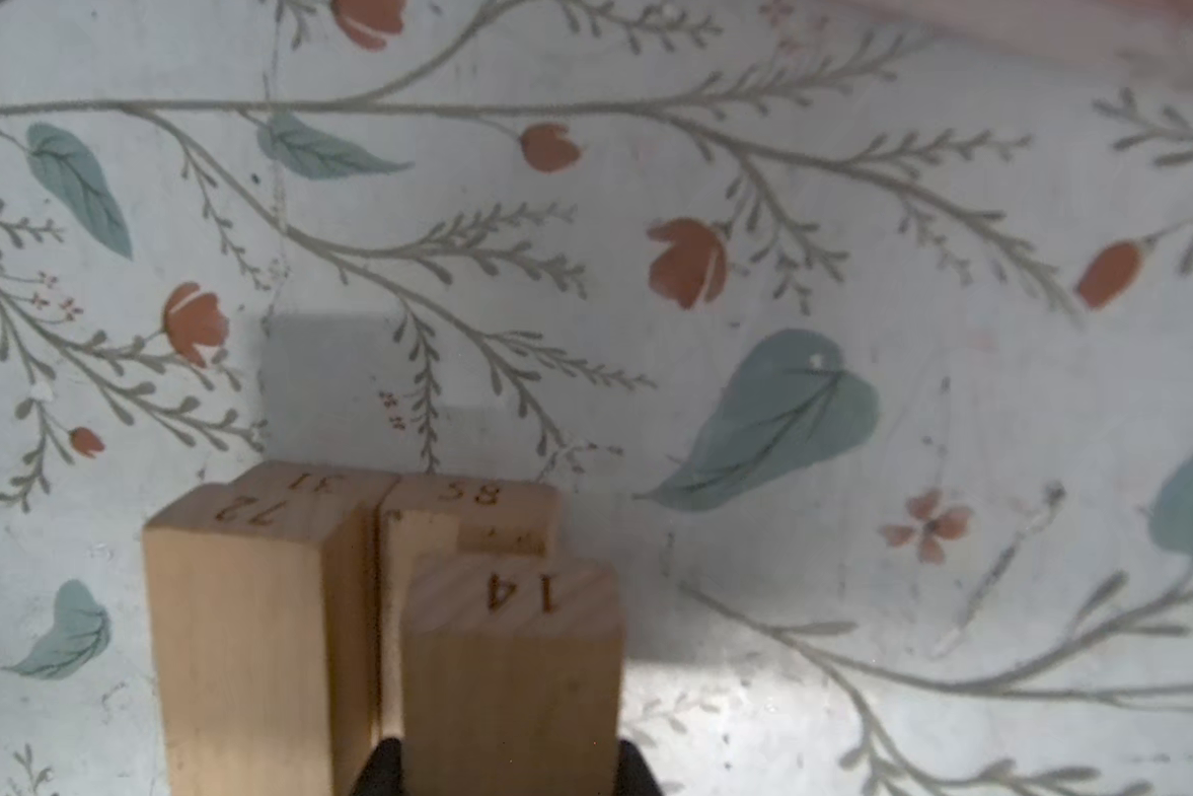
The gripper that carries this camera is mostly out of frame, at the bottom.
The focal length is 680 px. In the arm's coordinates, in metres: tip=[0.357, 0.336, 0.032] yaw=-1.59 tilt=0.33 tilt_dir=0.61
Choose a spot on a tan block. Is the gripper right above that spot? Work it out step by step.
Tan block: pixel (511, 691)
Where the gripper would land: (503, 777)
Error right in the picture ≈ 0.004 m
Error up in the picture ≈ 0.023 m
Picture right, in the arm's axes = (cos(yaw), sin(yaw)) = (cos(-1.59), sin(-1.59)) = (-0.019, -1.000)
Picture up, in the arm's axes = (-sin(yaw), cos(yaw)) = (1.000, -0.019)
Move = error right · picture right + error up · picture up = 0.004 · (-0.019, -1.000) + 0.023 · (1.000, -0.019) = (0.023, -0.004) m
Target = tip + move = (0.357, 0.336) + (0.023, -0.004) = (0.380, 0.332) m
Distance to move = √(0.023² + (-0.004)²) = 0.023 m
Lined up (within 0.02 m)? 0.023 ≥ 0.02, so no
